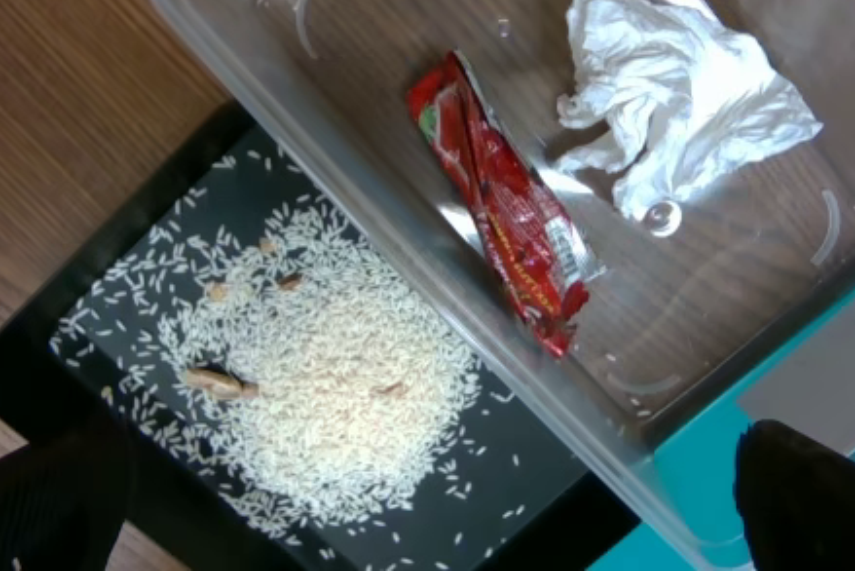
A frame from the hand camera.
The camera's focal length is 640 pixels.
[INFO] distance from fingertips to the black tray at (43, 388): 11.0 inches
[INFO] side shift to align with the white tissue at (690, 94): right by 3.9 inches
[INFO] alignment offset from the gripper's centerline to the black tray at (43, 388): left by 7.4 inches; down by 5.1 inches
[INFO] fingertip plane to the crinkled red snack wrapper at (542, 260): 7.2 inches
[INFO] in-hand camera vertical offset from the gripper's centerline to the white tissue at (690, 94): up by 0.3 inches
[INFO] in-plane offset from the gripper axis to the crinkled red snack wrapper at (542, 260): right by 1.9 inches; down by 2.8 inches
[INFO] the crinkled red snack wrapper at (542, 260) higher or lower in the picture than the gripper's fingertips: higher
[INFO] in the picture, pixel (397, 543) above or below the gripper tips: below
